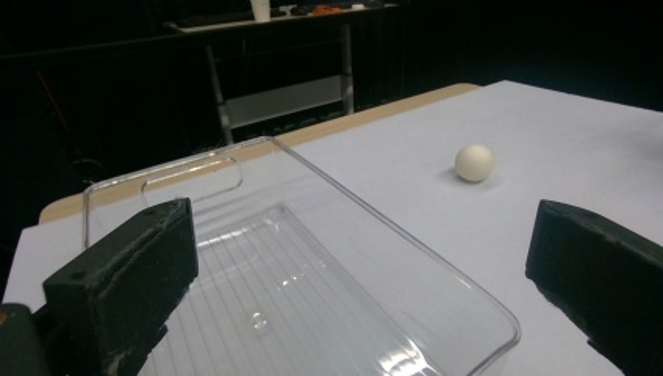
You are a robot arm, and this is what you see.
**Question:** How far is the spot at column 380, row 204 away from the spot at column 285, row 249, in centimeters?
**Answer:** roughly 11 cm

**Question:** Is the spot at column 347, row 276 set back farther from the camera than the spot at column 327, row 357? Answer yes or no.
**Answer:** yes

**Question:** Farther one, the spot at column 335, row 334 or the spot at column 380, row 204?
**Answer:** the spot at column 380, row 204

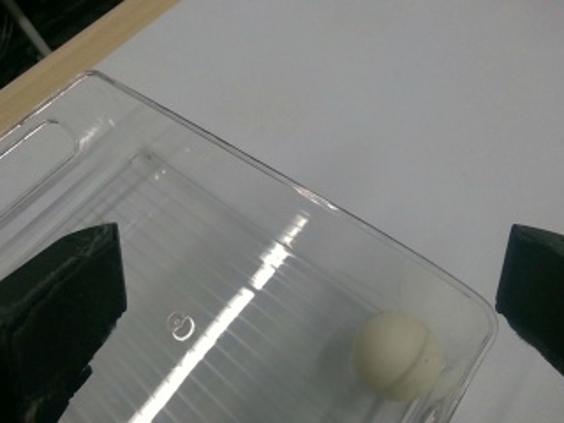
**Question:** How far is the spot at column 536, row 328 away from the spot at column 510, row 295, in centimeters?
**Answer:** roughly 1 cm

**Question:** Is the spot at column 536, row 328 set back farther from the camera than the spot at column 133, row 259? Answer yes or no.
**Answer:** no

**Question:** Farther one, the spot at column 510, row 295 or the spot at column 166, row 360?
**Answer:** the spot at column 166, row 360

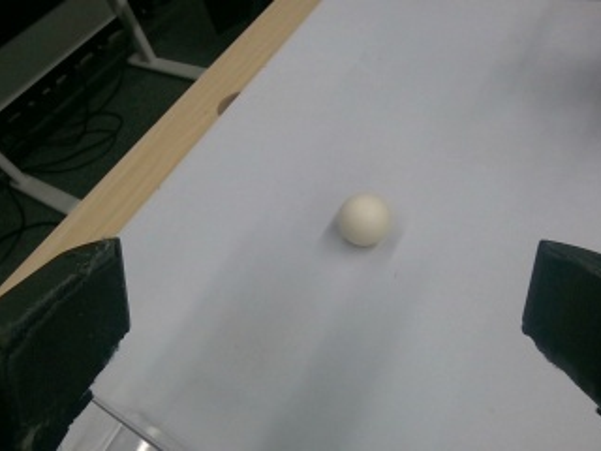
**Question:** How far is the spot at column 457, row 433 away from the spot at column 183, row 228, in centimeters?
**Answer:** roughly 27 cm

**Question:** Is the spot at column 457, row 433 set back farther from the camera than the spot at column 275, row 126? Answer yes or no.
**Answer:** no

**Question:** Farther one, the spot at column 374, row 367 or the spot at column 429, row 203?
**Answer:** the spot at column 429, row 203

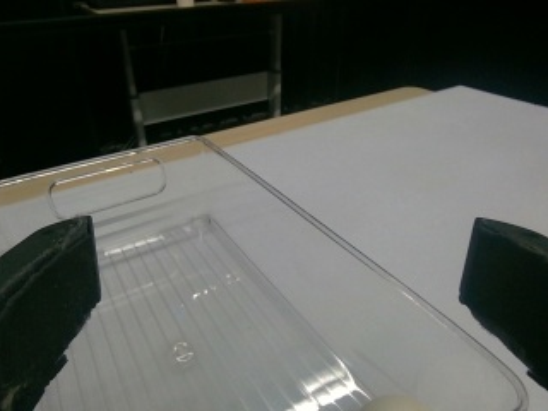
**Question:** How far is the spot at column 178, row 101 away from the spot at column 204, row 327, in centimeters?
**Answer:** roughly 169 cm

**Question:** Is the spot at column 204, row 327 set back farther from the camera than the spot at column 178, row 101? Answer yes or no.
**Answer:** no

**Question:** Farther one, the spot at column 156, row 88 or the spot at column 67, row 303?
**Answer:** the spot at column 156, row 88

